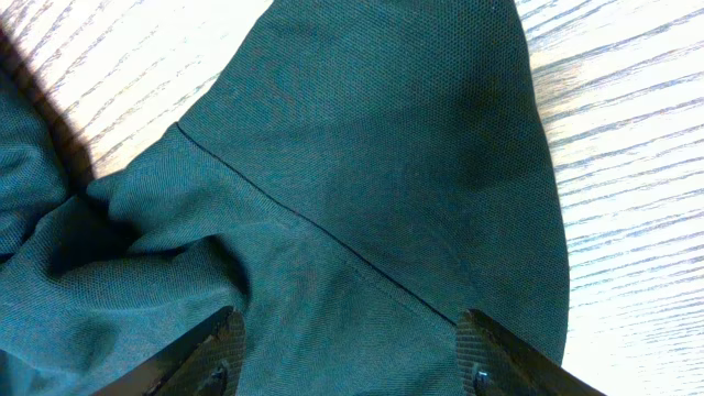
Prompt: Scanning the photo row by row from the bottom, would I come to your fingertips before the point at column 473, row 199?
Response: Yes.

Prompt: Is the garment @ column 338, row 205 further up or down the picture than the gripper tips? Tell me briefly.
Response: In the picture, the garment @ column 338, row 205 appears further up.

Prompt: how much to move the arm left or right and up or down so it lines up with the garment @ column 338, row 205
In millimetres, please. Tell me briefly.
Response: 5 millimetres left and 5 millimetres up.

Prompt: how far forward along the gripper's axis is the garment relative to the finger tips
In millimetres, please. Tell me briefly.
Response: 63 millimetres.

